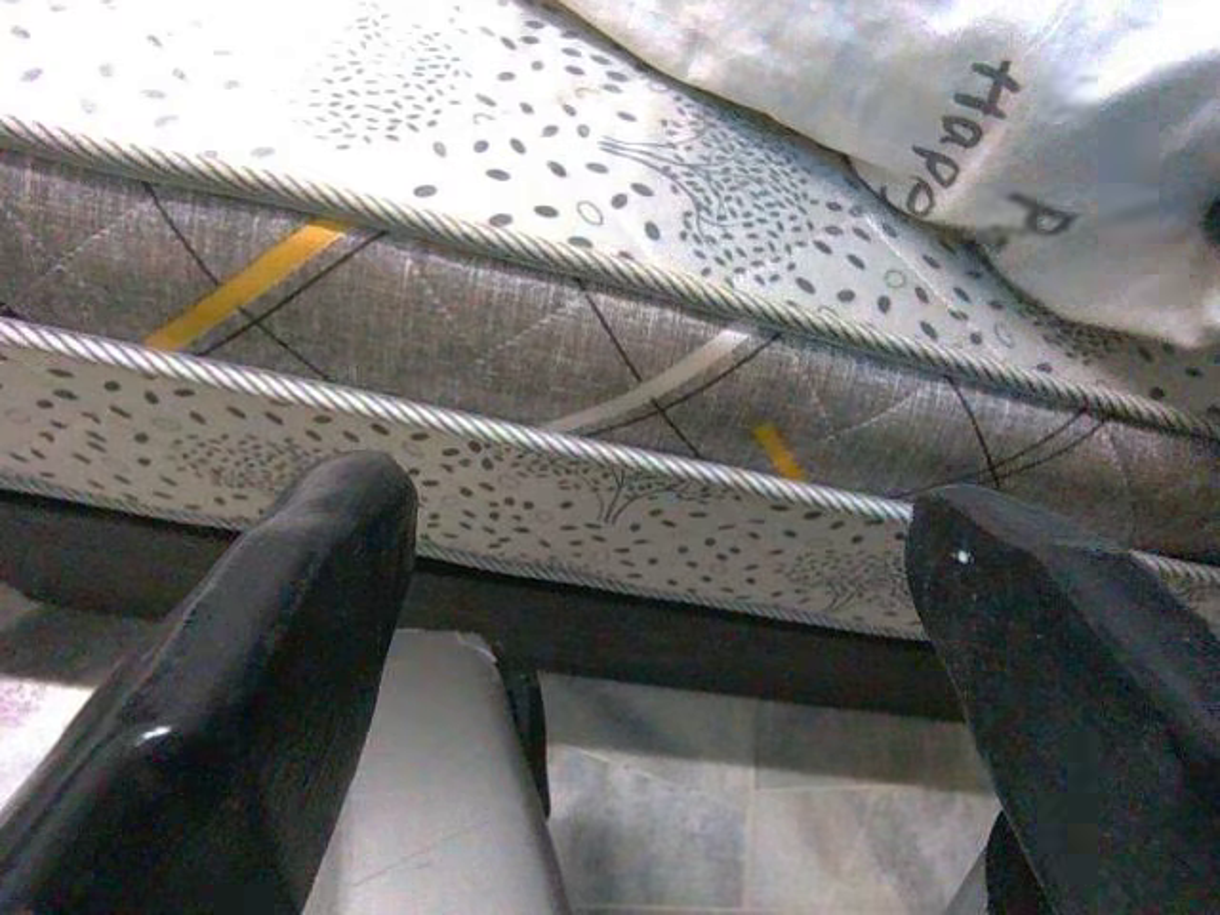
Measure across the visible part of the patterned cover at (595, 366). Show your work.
True size ≈ 24.0 cm
Opposite edges: (561, 577), (644, 69)
Size in pixels = √((644 - 561)² + (577 - 69)²) = 515 px
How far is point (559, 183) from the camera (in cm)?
27.0
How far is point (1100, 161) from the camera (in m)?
0.240
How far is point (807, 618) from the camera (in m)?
0.438
